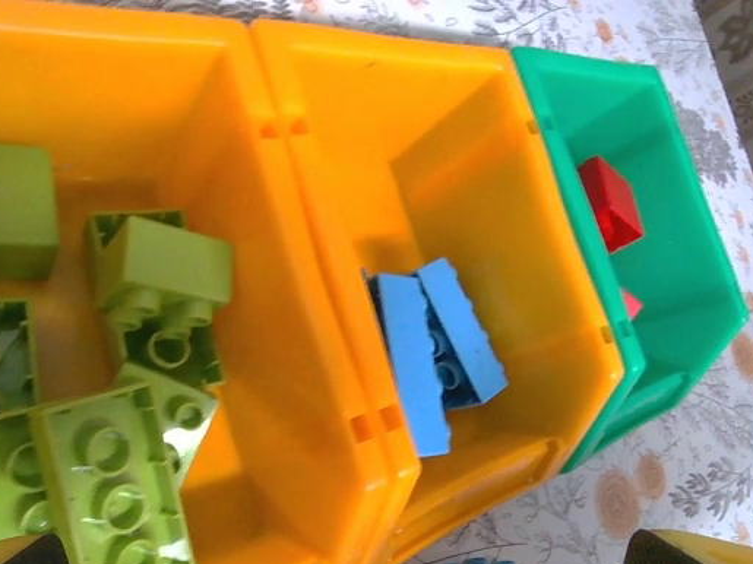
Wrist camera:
(1) A tool is carried from the green brick at (119, 519) straight over to the red lego at (610, 193). Does it head right or left in the picture?
A: left B: right
Solution: B
(2) A shout from the camera bounces off each object. Which of the green brick at (119, 519) or the red lego at (610, 193) sends its echo back quicker?
A: the red lego B: the green brick
Solution: B
(3) Wiping the photo from its left edge toward its right edge, which gets reached sooner, the red lego at (610, 193) or the green brick at (119, 519)?
A: the green brick B: the red lego
Solution: A
